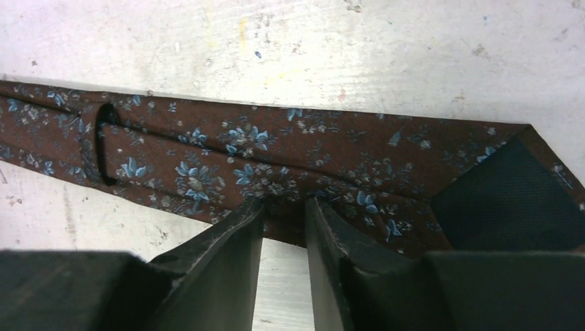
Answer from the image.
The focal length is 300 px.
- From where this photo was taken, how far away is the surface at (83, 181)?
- Roughly 19.0 centimeters.
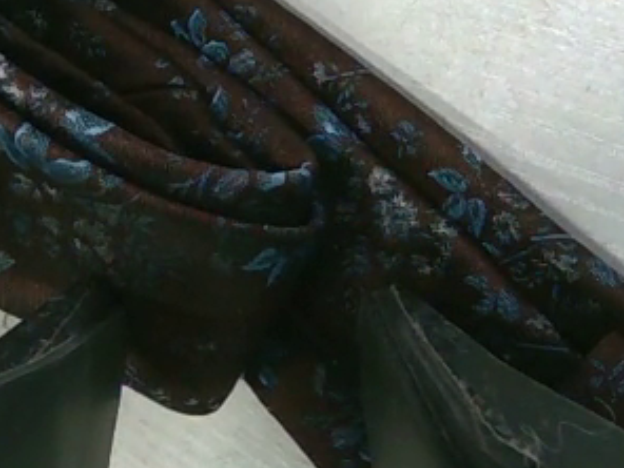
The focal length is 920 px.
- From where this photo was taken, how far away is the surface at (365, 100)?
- Roughly 14.9 centimeters.
